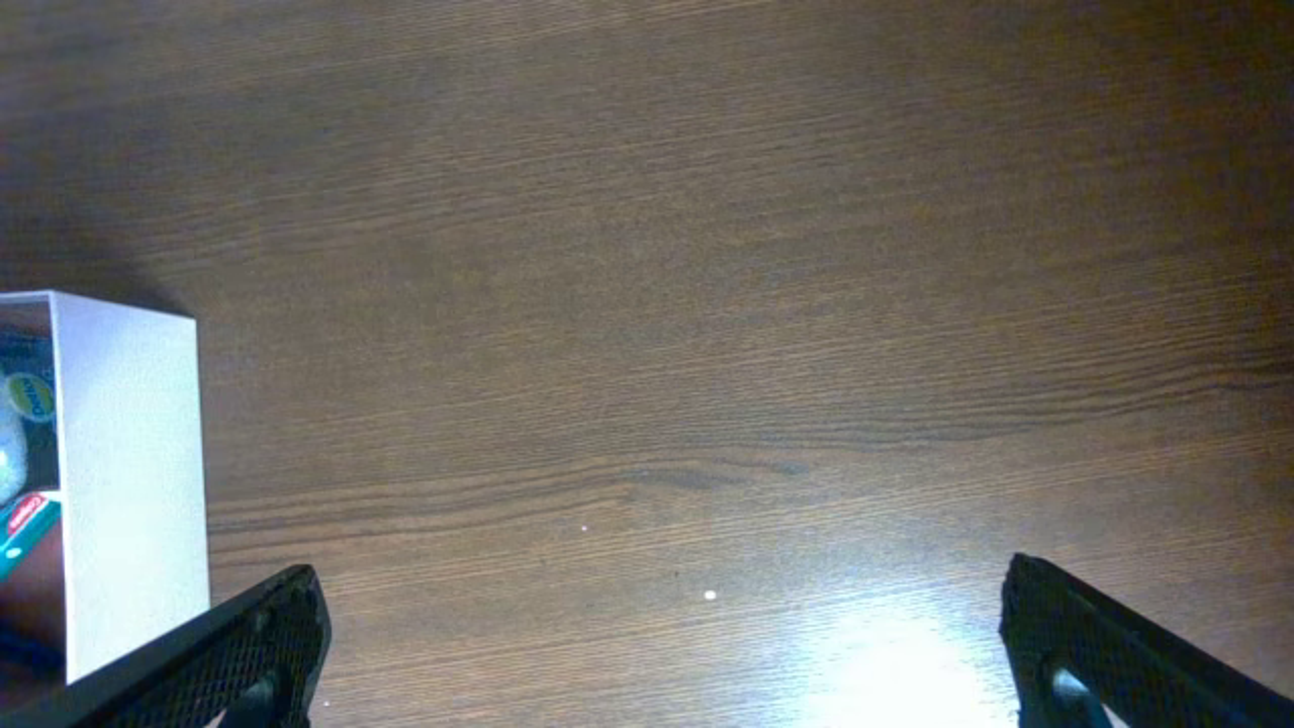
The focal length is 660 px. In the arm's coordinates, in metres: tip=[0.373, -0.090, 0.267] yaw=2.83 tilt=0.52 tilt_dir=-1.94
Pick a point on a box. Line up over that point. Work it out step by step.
Box: pixel (128, 415)
Where the gripper would land: (628, 468)
Offset right in the image ≈ -0.239 m
Offset up in the image ≈ 0.027 m
Image right, in the arm's axes = (cos(yaw), sin(yaw)) = (cos(2.83), sin(2.83)) = (-0.952, 0.307)
Image up, in the arm's axes = (-sin(yaw), cos(yaw)) = (-0.307, -0.952)
Move = offset right × image right + offset up × image up = -0.239 × (-0.952, 0.307) + 0.027 × (-0.307, -0.952) = (0.219, -0.099) m
Goal = tip + move = (0.373, -0.090) + (0.219, -0.099) = (0.592, -0.189) m
Length of the move = √(0.219² + (-0.099)²) = 0.240 m
Lined up already (within 0.02 m)? 0.240 ≥ 0.02, so no
